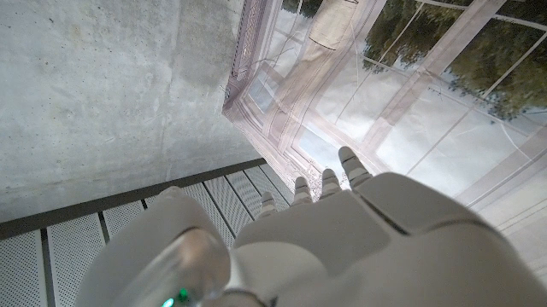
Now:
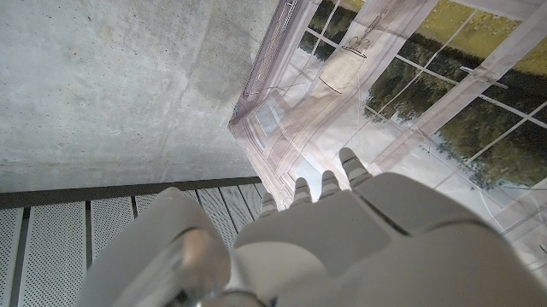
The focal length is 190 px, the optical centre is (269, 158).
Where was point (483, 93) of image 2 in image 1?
[497, 12]
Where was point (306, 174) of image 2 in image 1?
[309, 144]
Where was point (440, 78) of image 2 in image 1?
[445, 6]
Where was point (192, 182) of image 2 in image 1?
[197, 175]
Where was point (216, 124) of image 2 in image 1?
[210, 112]
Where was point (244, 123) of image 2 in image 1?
[237, 104]
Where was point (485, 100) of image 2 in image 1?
[501, 20]
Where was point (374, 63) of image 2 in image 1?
[368, 7]
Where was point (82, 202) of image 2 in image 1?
[95, 214]
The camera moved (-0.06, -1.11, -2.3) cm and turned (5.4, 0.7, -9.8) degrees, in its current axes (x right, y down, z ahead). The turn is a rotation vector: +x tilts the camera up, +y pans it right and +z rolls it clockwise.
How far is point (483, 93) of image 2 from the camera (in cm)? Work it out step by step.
Match in image 1: (497, 12)
Lens distortion: small, but non-square pixels can throw off triangulation
Depth ≈ 36.6 cm
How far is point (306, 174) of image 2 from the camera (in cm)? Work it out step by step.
Match in image 1: (309, 144)
Lens distortion: small
Without the rotation = (309, 144) rotated by (-5.4, -0.7, 9.8) degrees = (307, 169)
Shift in y = 169 − 174 = -5 px, too small to triangulate
Depth ≈ 61.0 cm
